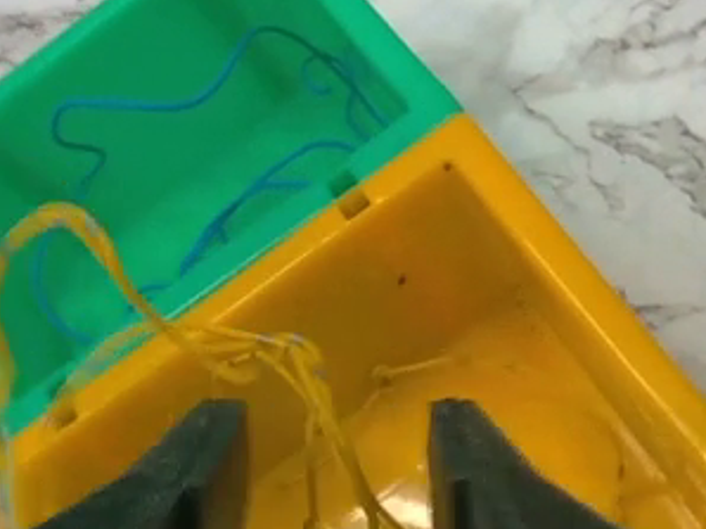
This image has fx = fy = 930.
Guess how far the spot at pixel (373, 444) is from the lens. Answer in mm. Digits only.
279
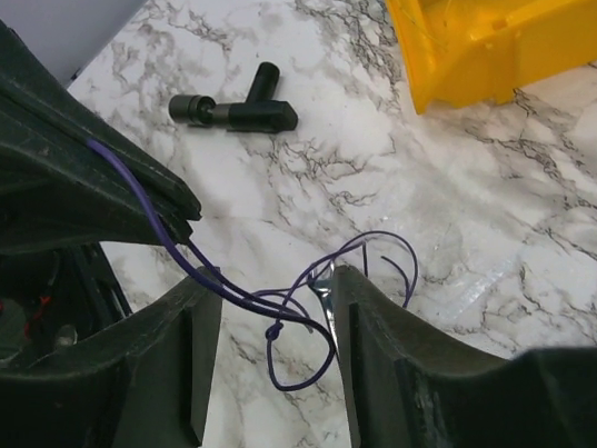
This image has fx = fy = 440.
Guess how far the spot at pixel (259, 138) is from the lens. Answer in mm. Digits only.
382
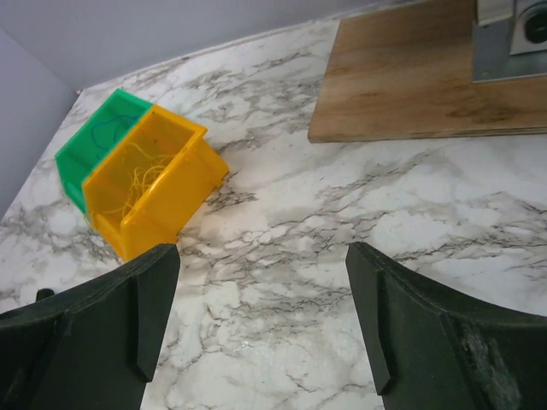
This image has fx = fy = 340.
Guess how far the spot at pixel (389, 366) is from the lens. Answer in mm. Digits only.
99
